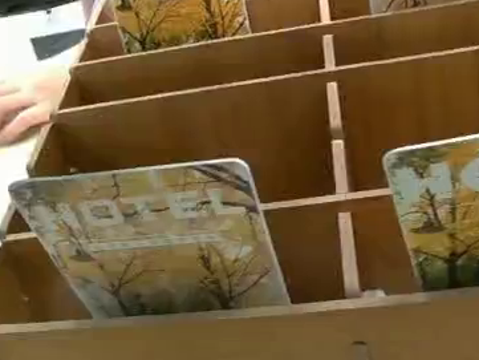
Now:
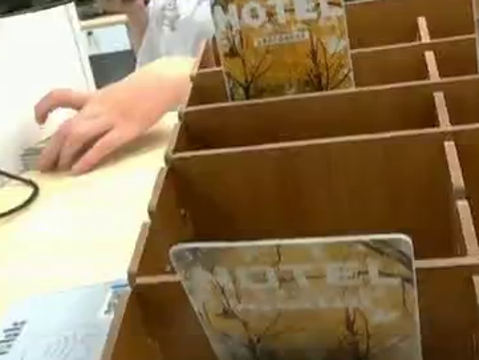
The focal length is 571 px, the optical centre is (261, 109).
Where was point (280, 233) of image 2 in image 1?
hidden
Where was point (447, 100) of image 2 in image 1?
[336, 42]
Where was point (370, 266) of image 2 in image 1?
[211, 195]
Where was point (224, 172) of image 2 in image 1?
[110, 125]
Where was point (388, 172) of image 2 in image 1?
[273, 117]
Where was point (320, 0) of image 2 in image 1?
out of view
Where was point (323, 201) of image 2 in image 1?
[211, 150]
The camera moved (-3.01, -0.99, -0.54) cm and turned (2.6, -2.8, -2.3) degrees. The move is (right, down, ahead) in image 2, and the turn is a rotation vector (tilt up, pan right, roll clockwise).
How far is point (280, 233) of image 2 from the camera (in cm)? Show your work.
Match in image 1: hidden, so can't triangulate
Estimated depth ≈ 20.8 cm
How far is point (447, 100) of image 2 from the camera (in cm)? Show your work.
Match in image 1: (336, 42)
Lens distortion: small
With the camera's turn undone = (336, 42) rotated by (-2.6, 2.8, 2.3) degrees = (366, 71)
Shift in x = 366 - 447 = -81 px
Pixels from centre = 366 - 261 = 105 px
Depth = (focal length · move right - pixels from centre · move ahead) / shift = (571 · (-3.01) - 105 · (-0.54)) / (-81) = (-1718.71 - (-56.7)) / (-81) = -1662.01 / (-81) = 20.5 cm
